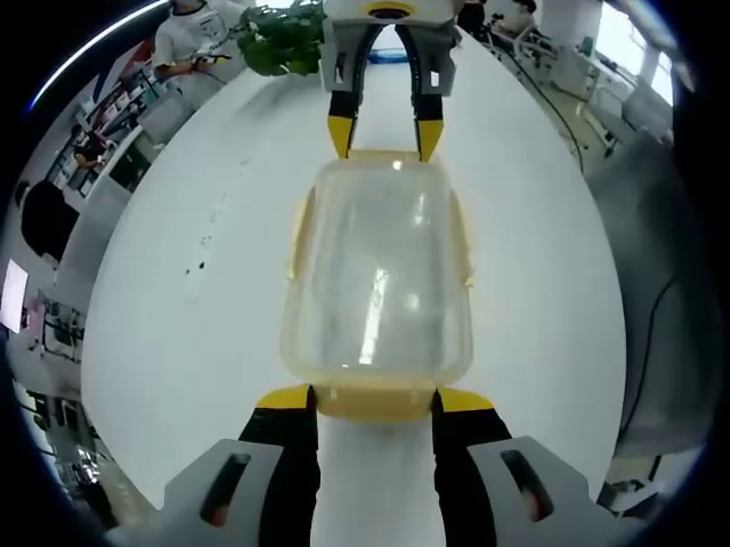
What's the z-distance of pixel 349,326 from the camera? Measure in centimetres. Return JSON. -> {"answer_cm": 19.3}
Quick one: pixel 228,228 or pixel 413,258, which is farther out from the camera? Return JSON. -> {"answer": "pixel 228,228"}
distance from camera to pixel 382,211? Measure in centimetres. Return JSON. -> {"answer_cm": 23.1}
